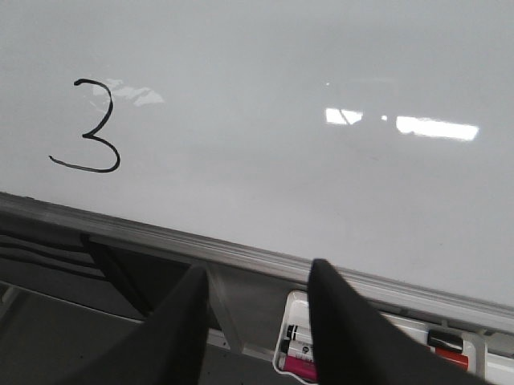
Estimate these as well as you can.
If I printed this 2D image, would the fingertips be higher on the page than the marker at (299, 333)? Yes
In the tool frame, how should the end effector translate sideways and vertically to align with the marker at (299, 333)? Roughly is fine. 44 mm to the right; 224 mm down
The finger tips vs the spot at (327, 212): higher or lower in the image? Lower
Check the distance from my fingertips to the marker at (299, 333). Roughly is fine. 329 mm
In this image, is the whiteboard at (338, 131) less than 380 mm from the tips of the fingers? Yes
